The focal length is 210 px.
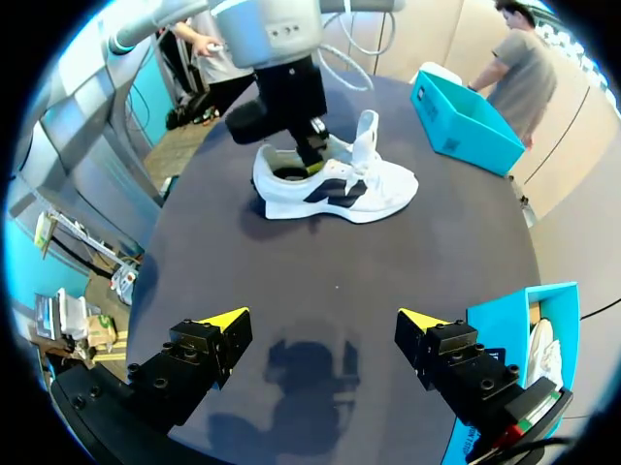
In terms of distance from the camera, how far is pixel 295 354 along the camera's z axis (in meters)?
0.259

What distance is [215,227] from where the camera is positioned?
0.341 m

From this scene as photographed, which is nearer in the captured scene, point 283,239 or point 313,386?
point 313,386

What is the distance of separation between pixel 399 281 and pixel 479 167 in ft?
1.564

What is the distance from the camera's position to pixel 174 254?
0.312 meters

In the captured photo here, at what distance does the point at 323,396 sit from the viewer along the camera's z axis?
230 millimetres

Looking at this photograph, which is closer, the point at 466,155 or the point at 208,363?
the point at 208,363

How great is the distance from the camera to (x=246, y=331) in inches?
4.15

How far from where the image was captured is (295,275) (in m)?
0.311

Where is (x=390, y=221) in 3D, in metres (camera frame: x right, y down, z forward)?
(0.121, -0.031, 0.360)

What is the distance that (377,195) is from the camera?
1.052 ft

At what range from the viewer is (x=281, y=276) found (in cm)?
30.9

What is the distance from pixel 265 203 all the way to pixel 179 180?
0.842 feet

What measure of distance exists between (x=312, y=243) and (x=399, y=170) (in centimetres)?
20.5

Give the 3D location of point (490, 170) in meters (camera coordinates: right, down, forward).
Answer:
(0.518, -0.213, 0.453)

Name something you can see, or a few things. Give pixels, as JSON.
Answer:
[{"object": "white lace-up trainer", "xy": [334, 188]}]

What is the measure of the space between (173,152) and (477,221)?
7.864 ft

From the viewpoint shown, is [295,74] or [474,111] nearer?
[295,74]
